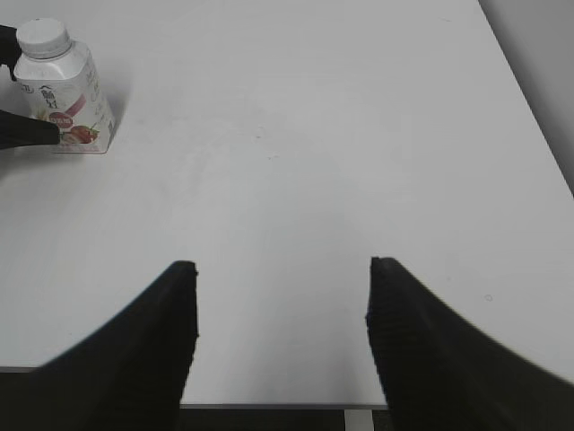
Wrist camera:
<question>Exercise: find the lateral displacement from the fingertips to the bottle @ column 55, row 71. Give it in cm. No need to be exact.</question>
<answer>left by 18cm</answer>
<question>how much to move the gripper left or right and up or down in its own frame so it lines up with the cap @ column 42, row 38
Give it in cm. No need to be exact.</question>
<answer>left by 19cm; up by 4cm</answer>
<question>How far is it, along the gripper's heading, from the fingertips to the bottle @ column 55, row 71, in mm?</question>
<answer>283mm</answer>
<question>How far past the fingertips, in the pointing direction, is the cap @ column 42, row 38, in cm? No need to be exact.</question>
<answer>28cm</answer>
